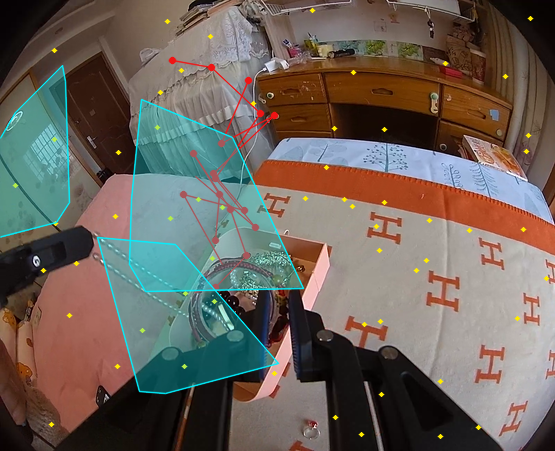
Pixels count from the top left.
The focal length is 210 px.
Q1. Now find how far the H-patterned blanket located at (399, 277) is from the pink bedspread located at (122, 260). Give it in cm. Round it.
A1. about 78 cm

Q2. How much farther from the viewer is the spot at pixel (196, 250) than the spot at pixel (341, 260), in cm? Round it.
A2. about 26 cm

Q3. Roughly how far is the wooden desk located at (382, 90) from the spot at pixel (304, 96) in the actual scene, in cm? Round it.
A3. about 36 cm

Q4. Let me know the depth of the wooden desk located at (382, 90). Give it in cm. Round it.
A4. about 62 cm

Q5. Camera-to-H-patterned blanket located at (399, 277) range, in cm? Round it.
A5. about 21 cm

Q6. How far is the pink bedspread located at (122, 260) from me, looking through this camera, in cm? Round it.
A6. about 59 cm

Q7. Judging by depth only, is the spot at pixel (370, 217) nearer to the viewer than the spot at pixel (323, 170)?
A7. yes

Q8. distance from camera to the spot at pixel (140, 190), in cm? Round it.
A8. about 86 cm

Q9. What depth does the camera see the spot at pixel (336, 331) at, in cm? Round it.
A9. about 20 cm

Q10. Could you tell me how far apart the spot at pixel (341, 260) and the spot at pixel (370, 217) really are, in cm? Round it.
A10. about 8 cm

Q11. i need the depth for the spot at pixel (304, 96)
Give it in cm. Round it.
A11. about 81 cm

